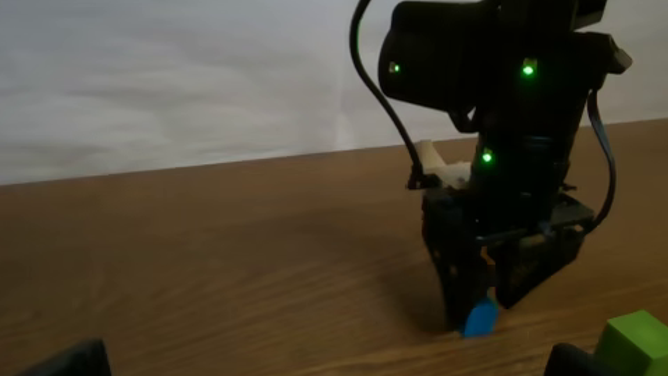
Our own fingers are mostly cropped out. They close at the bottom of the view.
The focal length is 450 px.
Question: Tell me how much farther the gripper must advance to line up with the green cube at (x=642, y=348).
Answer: 9.2 cm

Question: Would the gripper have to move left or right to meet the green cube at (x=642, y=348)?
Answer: right

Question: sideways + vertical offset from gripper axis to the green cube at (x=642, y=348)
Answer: 14.1 cm right, then 7.6 cm down

